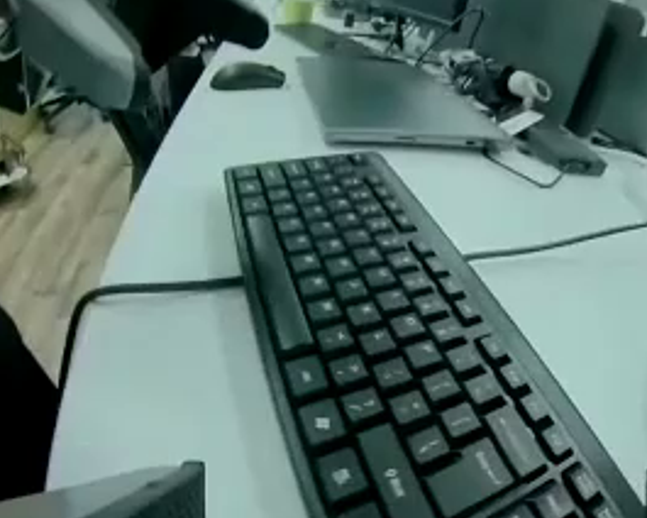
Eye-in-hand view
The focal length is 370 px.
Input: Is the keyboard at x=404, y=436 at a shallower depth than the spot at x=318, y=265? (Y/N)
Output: Y
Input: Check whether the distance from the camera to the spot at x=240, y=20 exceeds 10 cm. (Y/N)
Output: Y
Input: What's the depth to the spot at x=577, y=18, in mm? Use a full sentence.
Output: The camera sees the spot at x=577, y=18 at a depth of 453 mm.
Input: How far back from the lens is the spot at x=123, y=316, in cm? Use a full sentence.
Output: The camera sees the spot at x=123, y=316 at a depth of 21.9 cm.
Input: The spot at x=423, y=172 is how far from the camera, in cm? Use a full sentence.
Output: From where the picture was taken, the spot at x=423, y=172 is about 38.0 cm away.
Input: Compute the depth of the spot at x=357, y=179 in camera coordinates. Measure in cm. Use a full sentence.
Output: The spot at x=357, y=179 is at a depth of 29.7 cm.
